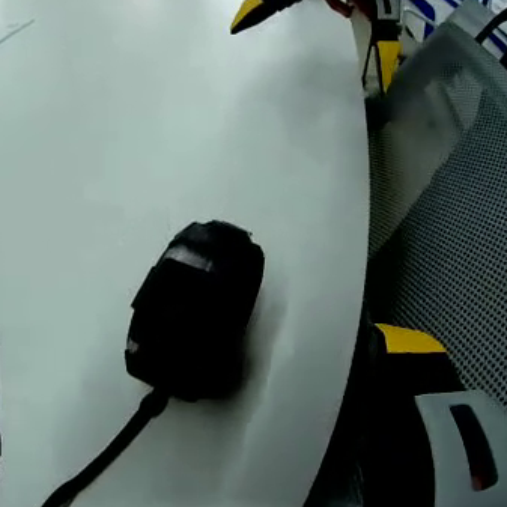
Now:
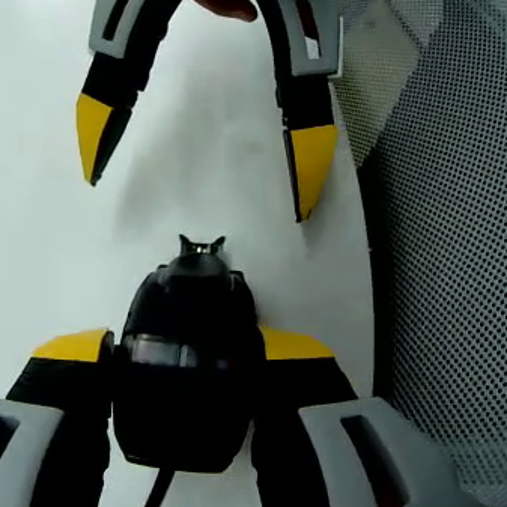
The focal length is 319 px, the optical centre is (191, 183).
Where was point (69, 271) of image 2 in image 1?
[117, 235]
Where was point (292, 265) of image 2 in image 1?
[297, 282]
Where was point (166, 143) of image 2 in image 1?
[223, 164]
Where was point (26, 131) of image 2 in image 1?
[110, 123]
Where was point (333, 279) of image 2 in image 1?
[328, 303]
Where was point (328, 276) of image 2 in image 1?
[325, 299]
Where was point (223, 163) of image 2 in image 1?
[264, 191]
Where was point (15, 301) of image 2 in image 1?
[61, 245]
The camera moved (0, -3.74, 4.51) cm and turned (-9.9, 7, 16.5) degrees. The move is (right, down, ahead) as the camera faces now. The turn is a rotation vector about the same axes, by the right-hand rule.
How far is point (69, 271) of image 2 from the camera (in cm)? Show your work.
In image 1: (117, 235)
Lens distortion: too large to triangulate
Depth: about 18.4 cm
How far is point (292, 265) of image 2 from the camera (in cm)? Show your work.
In image 1: (297, 282)
Lens distortion: too large to triangulate
Depth: about 18.2 cm
